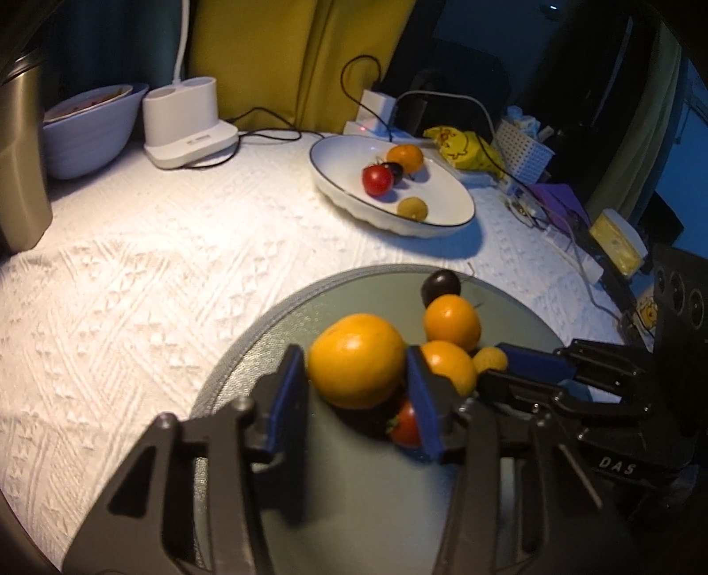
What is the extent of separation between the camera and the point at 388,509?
9.2cm

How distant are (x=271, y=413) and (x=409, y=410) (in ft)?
0.20

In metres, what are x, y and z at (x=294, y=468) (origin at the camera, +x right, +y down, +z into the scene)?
(-0.025, 0.079, 0.097)

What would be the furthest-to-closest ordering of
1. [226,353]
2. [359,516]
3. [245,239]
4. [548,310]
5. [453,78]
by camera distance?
[453,78] → [548,310] → [245,239] → [226,353] → [359,516]

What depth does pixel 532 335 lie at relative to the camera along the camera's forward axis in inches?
7.58

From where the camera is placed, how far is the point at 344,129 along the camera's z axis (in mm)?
356

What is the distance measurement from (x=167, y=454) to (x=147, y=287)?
0.387ft

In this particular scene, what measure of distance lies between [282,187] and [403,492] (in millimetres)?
248

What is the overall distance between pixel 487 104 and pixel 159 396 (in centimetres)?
80.6

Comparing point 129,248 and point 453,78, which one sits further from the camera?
point 453,78

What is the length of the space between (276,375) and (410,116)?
1.364 feet

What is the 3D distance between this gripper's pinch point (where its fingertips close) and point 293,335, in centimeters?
3.4

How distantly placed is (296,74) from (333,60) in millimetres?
54

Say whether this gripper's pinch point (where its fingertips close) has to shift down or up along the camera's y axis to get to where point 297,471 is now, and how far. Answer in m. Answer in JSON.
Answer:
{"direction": "down", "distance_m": 0.045}

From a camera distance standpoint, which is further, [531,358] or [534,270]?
[534,270]

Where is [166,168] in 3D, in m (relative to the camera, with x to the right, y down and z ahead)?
(-0.185, -0.118, 0.205)

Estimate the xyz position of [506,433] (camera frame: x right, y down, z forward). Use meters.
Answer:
(0.048, 0.046, 0.065)

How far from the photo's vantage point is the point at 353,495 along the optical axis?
3.71 inches

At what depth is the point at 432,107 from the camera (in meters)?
0.34

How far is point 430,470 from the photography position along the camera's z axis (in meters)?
0.11

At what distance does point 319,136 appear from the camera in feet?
1.13

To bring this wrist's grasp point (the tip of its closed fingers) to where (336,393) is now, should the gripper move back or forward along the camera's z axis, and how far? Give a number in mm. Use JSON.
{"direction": "back", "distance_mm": 32}

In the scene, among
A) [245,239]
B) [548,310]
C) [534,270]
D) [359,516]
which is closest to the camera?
[359,516]

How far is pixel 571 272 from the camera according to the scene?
305mm

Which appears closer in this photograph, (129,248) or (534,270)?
(129,248)

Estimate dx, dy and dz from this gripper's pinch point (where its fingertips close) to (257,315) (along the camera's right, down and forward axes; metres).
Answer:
(-0.052, -0.019, 0.013)

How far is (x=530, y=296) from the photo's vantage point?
0.23 metres
